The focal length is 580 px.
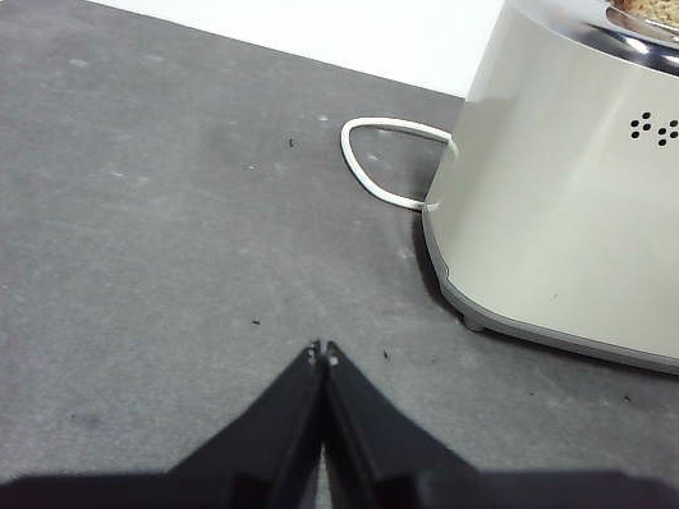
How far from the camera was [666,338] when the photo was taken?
33.9 centimetres

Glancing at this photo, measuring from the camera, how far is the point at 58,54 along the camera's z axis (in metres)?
0.558

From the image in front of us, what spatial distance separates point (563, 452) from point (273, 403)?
245mm

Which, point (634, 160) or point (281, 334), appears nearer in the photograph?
point (634, 160)

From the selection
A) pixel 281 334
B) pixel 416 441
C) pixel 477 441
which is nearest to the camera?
pixel 416 441

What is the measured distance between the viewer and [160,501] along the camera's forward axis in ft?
0.177

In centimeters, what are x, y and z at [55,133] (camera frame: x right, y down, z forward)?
(-21.3, -9.1, 43.1)

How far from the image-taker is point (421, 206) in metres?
0.474

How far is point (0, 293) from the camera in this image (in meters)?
0.289

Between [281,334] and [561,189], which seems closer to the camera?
[561,189]

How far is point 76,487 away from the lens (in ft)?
0.181

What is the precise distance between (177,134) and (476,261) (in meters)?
0.279

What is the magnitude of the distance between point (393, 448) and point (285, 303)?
0.838ft

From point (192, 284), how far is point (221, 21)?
52.5 centimetres

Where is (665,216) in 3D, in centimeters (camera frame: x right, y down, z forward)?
(16.1, -1.9, 29.4)

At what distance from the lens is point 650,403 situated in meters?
0.345

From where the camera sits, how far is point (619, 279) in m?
0.316

